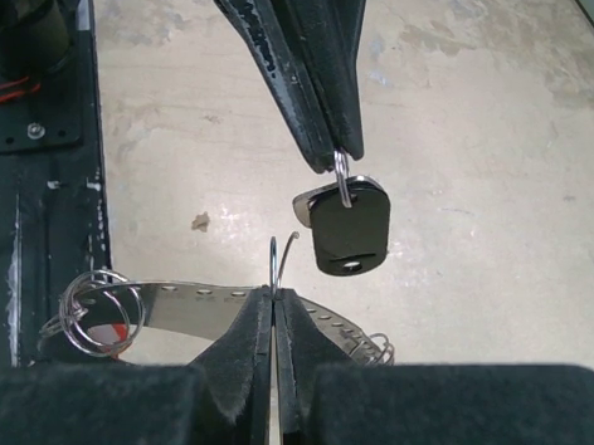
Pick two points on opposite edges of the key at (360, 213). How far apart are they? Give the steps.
Physical span: about 2.2 cm
Edges: (314, 233), (389, 202)
Apparent span = sqrt((389 - 314)^2 + (233 - 202)^2) = 81 px
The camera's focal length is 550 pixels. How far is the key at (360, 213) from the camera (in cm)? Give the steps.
Depth = focal length * physical span / apparent span = 550 * 2.2 / 81 = 14.9 cm
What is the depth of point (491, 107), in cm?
49.3
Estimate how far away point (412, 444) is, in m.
0.031
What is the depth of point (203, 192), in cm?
43.3
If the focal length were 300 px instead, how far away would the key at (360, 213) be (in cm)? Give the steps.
Depth = focal length * physical span / apparent span = 300 * 2.2 / 81 = 8.1 cm
